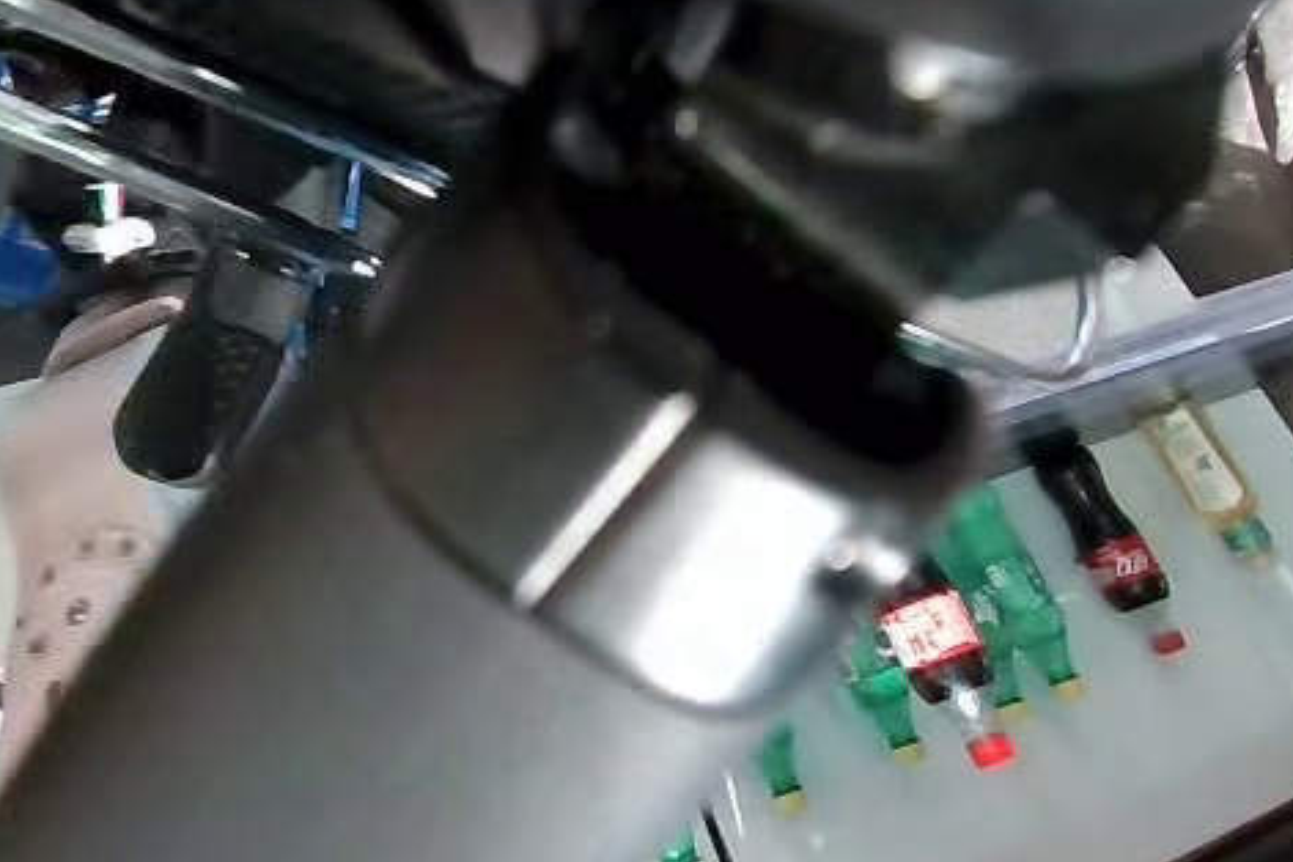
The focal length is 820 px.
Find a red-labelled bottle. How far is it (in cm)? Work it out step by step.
Pixel: (926, 624)
Edges: (918, 692), (984, 648)
Apparent size = √((984 − 918)² + (692 − 648)²) = 79 px
True size ≈ 5.4 cm
Distance from the camera = focal length × true size / apparent size = 820 × 5.4 / 79 = 56.1 cm
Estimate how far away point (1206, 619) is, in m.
0.799
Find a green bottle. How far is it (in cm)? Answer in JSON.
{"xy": [877, 684], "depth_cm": 73.8}
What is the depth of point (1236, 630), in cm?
79.6
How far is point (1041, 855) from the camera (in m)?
0.710
